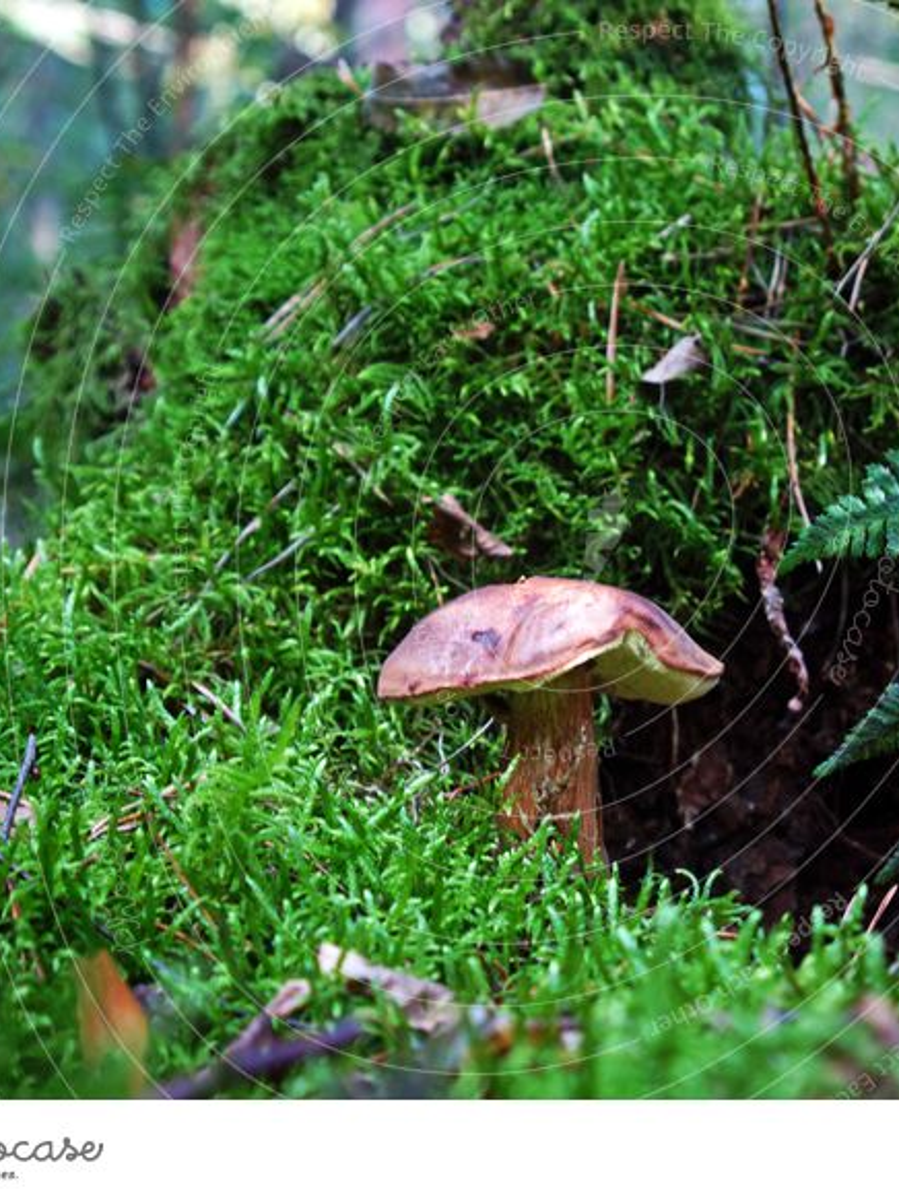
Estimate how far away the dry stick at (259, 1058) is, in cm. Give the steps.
Endpoints: (151, 1094), (369, 1029)
Physical size ~ 4.5 cm
Apparent size = sqrt((369 - 151)**2 + (1094 - 1029)**2) = 227 px
Focal length ~ 1520 px
Depth = focal length * physical size / apparent size = 1520 * 4.5 / 227 = 30.1 cm
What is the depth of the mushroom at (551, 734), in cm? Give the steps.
Endpoints: (376, 678), (603, 838)
Physical size ~ 6.8 cm
Apparent size = sqrt((603 - 376)**2 + (838 - 678)**2) = 278 px
Depth = focal length * physical size / apparent size = 1520 * 6.8 / 278 = 37.2 cm
